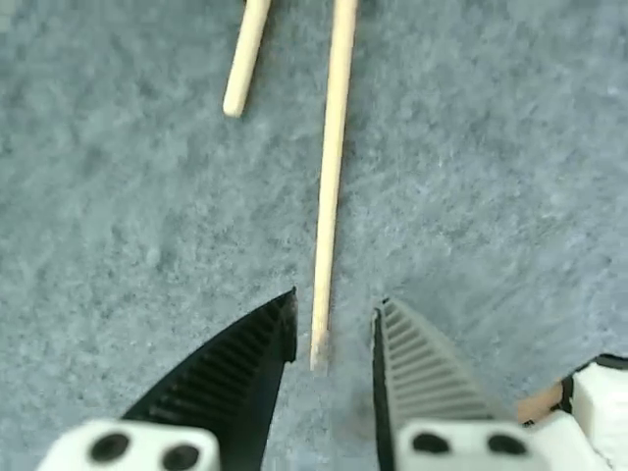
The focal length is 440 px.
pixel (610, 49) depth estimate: 12.3 centimeters
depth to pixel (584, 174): 14.1 centimeters
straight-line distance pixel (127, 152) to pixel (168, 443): 9.0 centimeters
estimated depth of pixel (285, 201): 14.2 centimeters
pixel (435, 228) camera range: 14.8 centimeters
